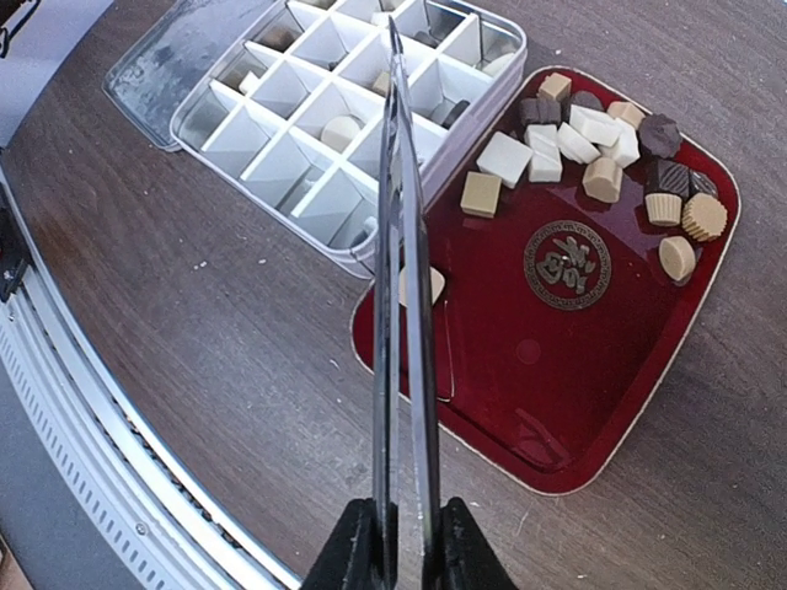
Operator: If an object at the centre and the chocolate at [659, 138] were listed from right to left, would the chocolate at [659, 138] be listed before or after the centre object?
Robot: Before.
Operator: If you stood beside the camera facing the same way as the lens, which side is the chocolate at [659, 138] on, left or right?
Robot: Right.
Operator: Going by the picture, should the dark-red tray at [547, 384] be shifted left or right to make it less off-centre?
Robot: Left.
